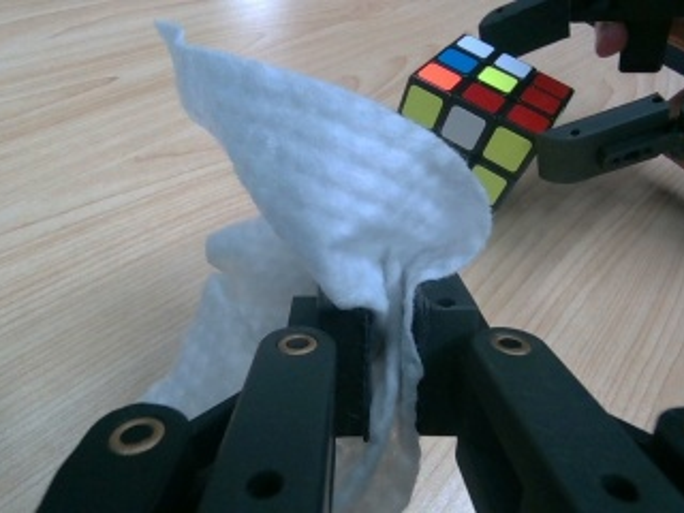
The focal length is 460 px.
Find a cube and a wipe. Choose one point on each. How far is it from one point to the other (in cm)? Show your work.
Cube: at (479, 97), depth: about 17.7 cm
Wipe: at (372, 225), depth: about 8.8 cm
Difference in the image plane: about 7.4 cm
Depth difference = 17.7 - 8.8 = 8.9 cm
Total distance = sqrt(difference in the image plane^2 + depth difference^2) = sqrt(7.4^2 + 8.9^2) = 11.6 cm
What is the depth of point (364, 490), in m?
0.09
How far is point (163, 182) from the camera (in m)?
0.19
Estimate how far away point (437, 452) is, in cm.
14.5
